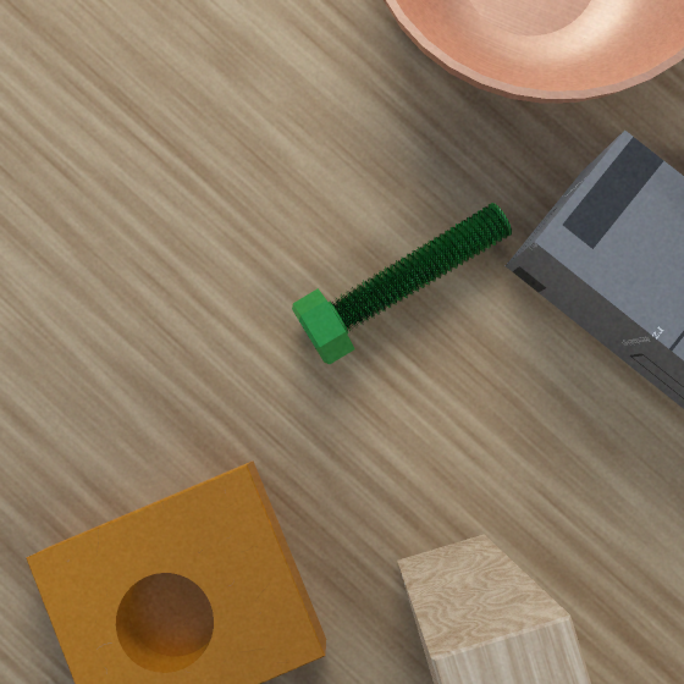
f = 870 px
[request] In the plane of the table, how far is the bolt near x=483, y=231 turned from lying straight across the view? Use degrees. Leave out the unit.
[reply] 31
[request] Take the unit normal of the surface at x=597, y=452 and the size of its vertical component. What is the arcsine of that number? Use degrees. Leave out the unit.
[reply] 90
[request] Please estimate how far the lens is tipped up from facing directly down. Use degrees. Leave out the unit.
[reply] 4
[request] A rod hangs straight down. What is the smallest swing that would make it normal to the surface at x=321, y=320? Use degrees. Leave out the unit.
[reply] 0
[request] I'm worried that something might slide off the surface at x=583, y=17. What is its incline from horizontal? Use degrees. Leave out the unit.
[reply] 7
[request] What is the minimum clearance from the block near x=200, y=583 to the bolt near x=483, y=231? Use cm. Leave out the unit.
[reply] 4.9
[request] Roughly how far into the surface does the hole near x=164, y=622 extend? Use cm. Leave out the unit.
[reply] 2.1
